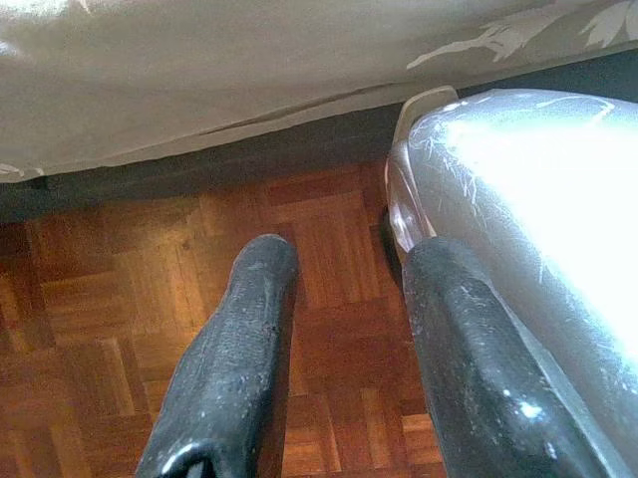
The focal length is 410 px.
the spot at pixel (x=590, y=361) distance from the wooden parquet floor seen at (x=120, y=289) (centimeters) = 69.6
distance camera to the spot at pixel (x=255, y=245) (centimeters) = 9.0
nearer the camera, the spot at pixel (x=611, y=18) or the wooden parquet floor seen at (x=120, y=289) = spot at pixel (x=611, y=18)
range offset the spot at pixel (x=338, y=27) behind the spot at pixel (x=590, y=361) (centimeters) = 8.8
the spot at pixel (x=372, y=81) range from camera (centimeters) = 20.2
Distance (the spot at pixel (x=255, y=245), the spot at pixel (x=585, y=362)) (centimeters) = 6.8
depth of the spot at pixel (x=585, y=362) (centimeters) = 7.0
the spot at pixel (x=287, y=230) camera distance (centimeters) = 58.7
